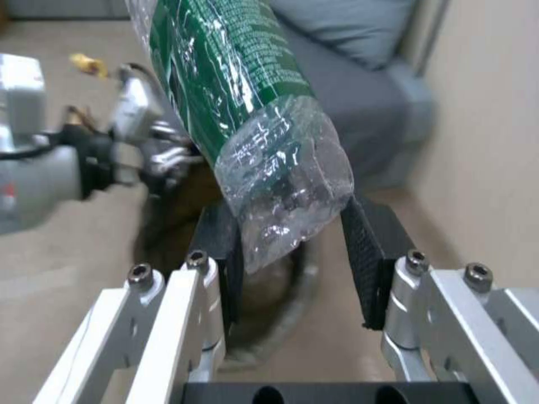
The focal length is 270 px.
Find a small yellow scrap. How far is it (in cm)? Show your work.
Position in the image: (84, 63)
Endpoints: (69, 58), (108, 71)
Size in the image = √((108 − 69)² + (71 − 58)²) = 41 px
Actual size ≈ 21.2 cm
Distance from the camera = focal length × actual size ÷ size in the image = 270 × 21.2 ÷ 41 = 139.6 cm
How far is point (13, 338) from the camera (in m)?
0.611
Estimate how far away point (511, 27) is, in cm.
61.7
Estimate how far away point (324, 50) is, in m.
1.009
